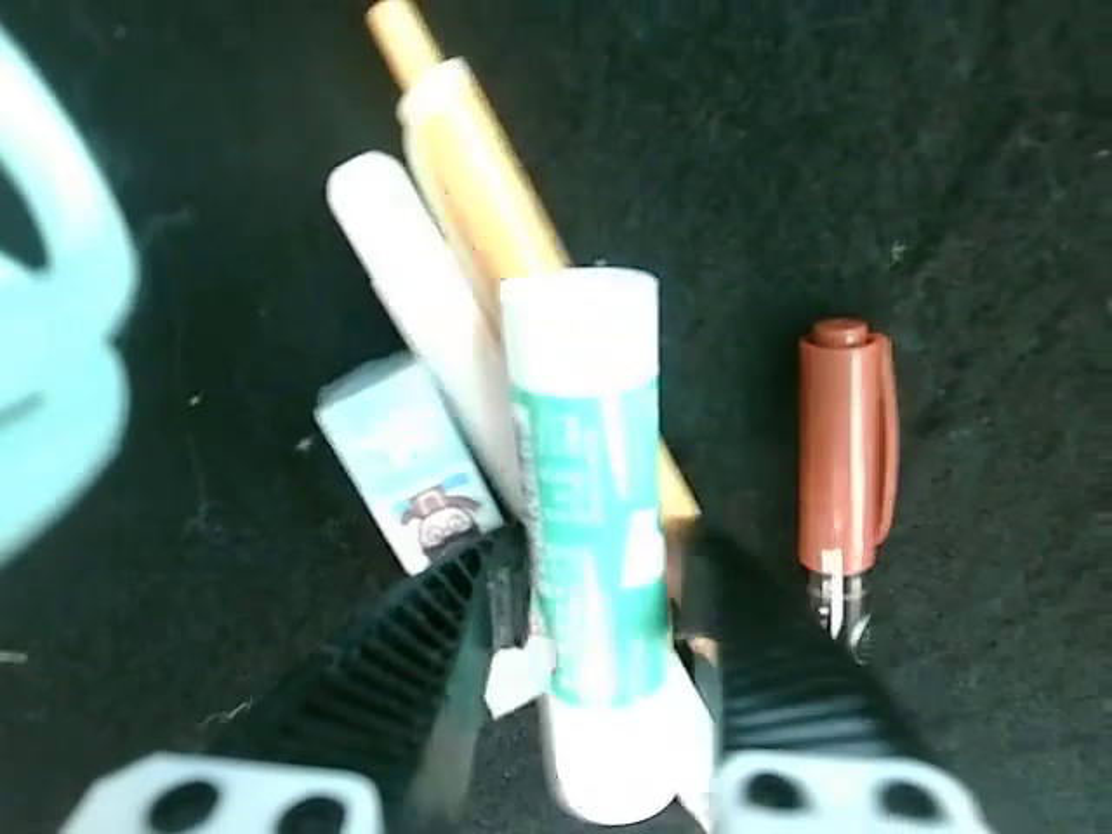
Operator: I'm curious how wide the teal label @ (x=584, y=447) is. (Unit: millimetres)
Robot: Somewhere near 20 millimetres.
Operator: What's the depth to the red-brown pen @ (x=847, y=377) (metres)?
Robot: 0.124 metres.
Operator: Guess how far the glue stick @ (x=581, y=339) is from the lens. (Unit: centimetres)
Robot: Approximately 10.7 centimetres.
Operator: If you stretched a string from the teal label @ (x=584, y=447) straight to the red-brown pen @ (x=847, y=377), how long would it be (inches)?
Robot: They're about 1.8 inches apart.
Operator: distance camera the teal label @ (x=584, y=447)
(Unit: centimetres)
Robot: Looks like 11.0 centimetres.
